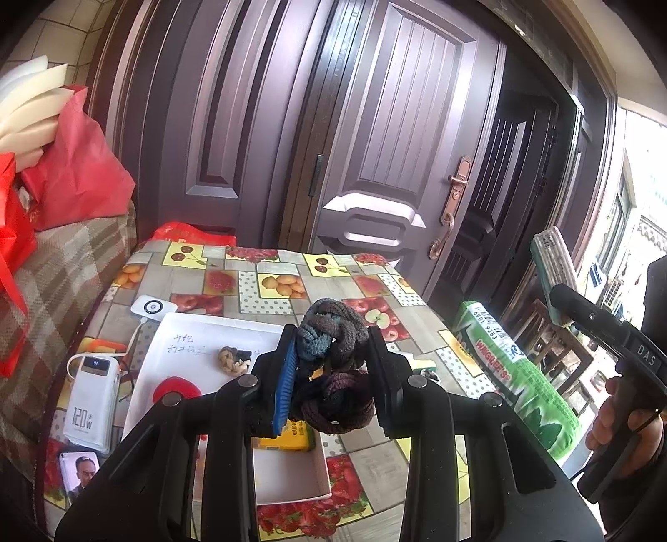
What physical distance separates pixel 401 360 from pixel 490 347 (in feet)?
2.587

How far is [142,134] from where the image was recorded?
532 mm

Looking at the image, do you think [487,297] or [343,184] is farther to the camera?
[487,297]

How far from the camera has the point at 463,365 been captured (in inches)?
20.00

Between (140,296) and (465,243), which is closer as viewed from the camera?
(140,296)

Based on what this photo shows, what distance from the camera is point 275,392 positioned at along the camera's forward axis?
7.5cm

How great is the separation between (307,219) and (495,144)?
1714 mm

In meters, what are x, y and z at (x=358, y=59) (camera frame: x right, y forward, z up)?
(0.109, 0.716, 0.801)

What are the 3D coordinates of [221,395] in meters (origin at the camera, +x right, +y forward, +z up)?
(-0.035, 0.070, -0.039)

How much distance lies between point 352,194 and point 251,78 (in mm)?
608

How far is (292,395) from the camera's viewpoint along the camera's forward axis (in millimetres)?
101

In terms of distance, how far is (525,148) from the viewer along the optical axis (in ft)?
4.294

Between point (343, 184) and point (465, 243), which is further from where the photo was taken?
point (465, 243)

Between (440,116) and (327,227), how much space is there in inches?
27.90

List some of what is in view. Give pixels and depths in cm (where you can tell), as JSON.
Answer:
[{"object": "beige braided tie", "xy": [229, 360]}, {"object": "green bag", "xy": [517, 375], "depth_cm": 55.0}, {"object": "fruit-pattern tablecloth", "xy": [271, 288], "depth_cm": 61.3}, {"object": "table before dark doors", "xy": [327, 288], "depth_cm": 67.7}, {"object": "yellow packet", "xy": [288, 438], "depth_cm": 27.8}, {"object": "white power bank", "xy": [90, 405]}]

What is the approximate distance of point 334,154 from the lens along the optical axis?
0.905 metres

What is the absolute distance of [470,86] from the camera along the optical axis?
82.1 centimetres

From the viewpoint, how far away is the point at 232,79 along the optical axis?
25.83 inches
